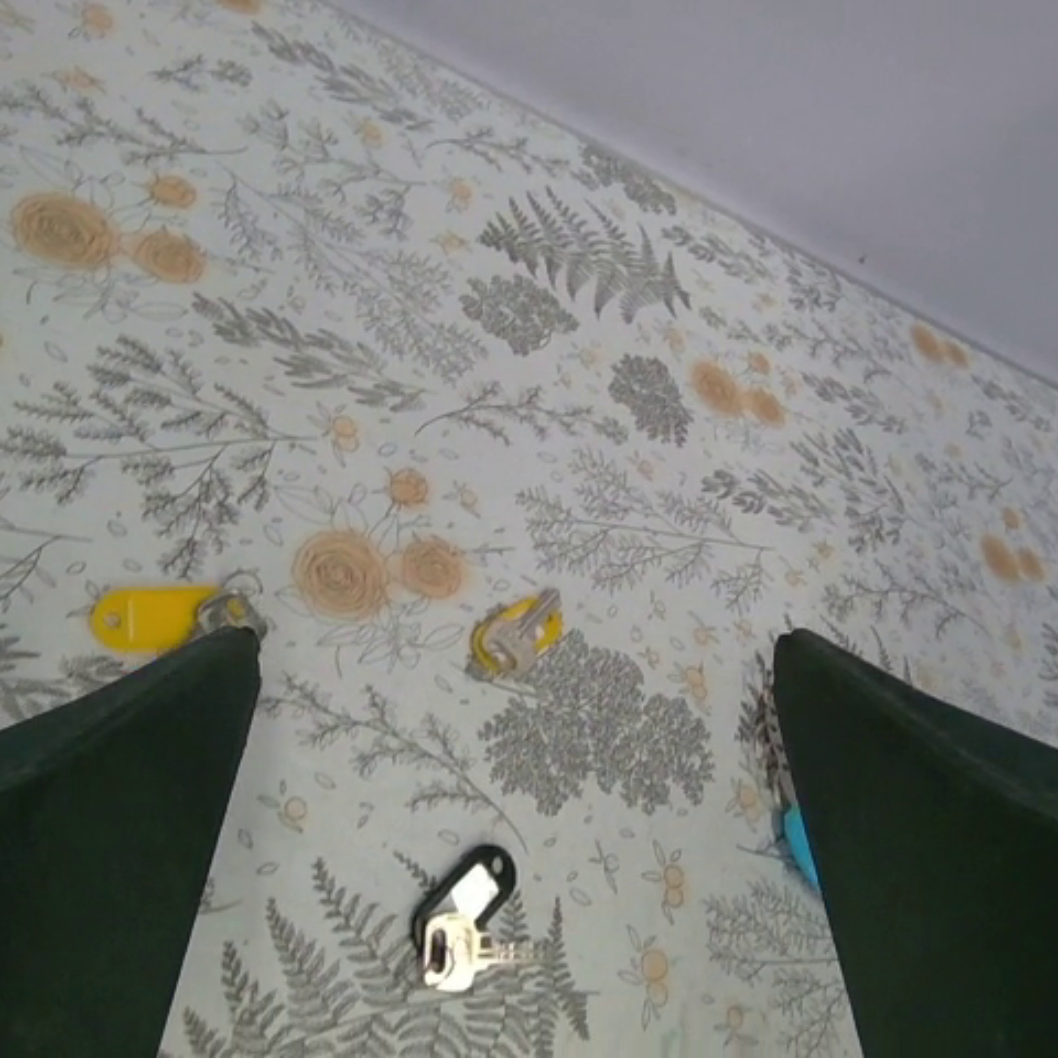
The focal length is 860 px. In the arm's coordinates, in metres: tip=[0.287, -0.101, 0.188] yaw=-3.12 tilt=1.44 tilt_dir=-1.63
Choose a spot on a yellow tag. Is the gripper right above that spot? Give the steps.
Yellow tag: at (133, 618)
Going straight down, the gripper lands at: (244, 837)
Error right in the image ≈ -0.049 m
Error up in the image ≈ 0.067 m
Image right, in the arm's axes = (cos(yaw), sin(yaw)) = (cos(-3.12), sin(-3.12)) = (-1.000, -0.022)
Image up, in the arm's axes = (-sin(yaw), cos(yaw)) = (0.022, -1.000)
Move = error right × image right + error up × image up = -0.049 × (-1.000, -0.022) + 0.067 × (0.022, -1.000) = (0.050, -0.066) m
Target = tip + move = (0.287, -0.101) + (0.050, -0.066) = (0.337, -0.167) m
Length of the move = √(0.050² + (-0.066)²) = 0.083 m
Lined up (within 0.02 m)? 0.083 ≥ 0.02, so no
